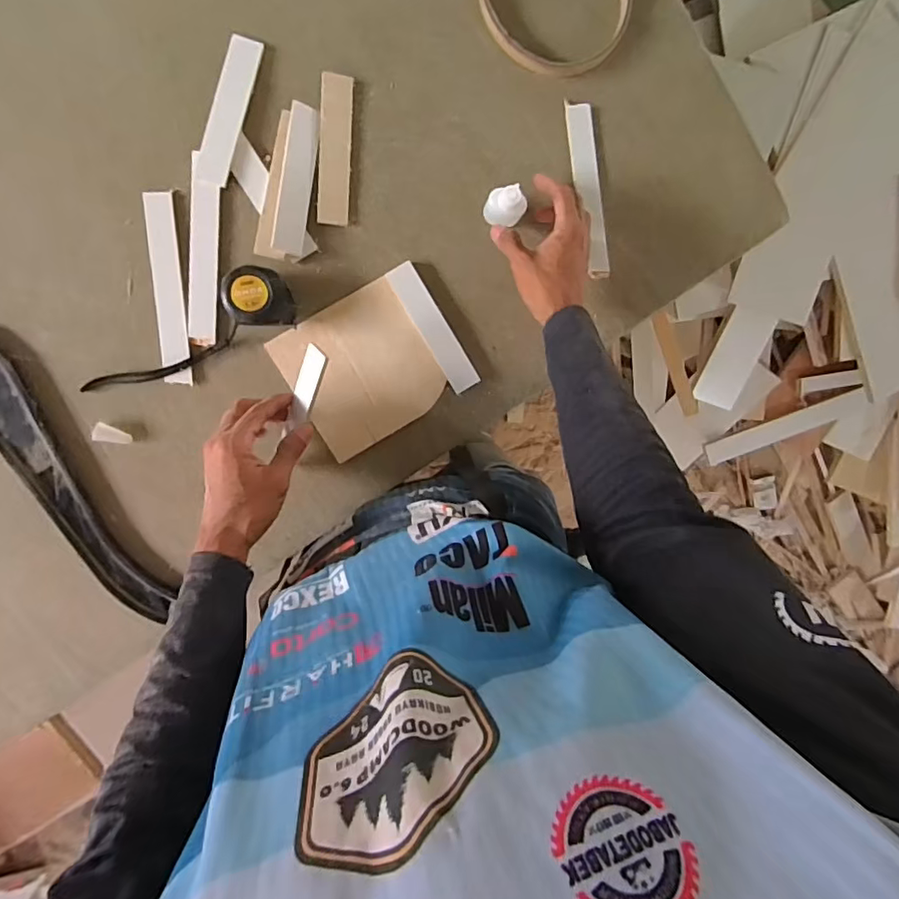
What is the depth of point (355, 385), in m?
0.577
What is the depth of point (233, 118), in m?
0.540
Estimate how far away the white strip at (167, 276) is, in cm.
55.3
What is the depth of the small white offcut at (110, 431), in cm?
55.0
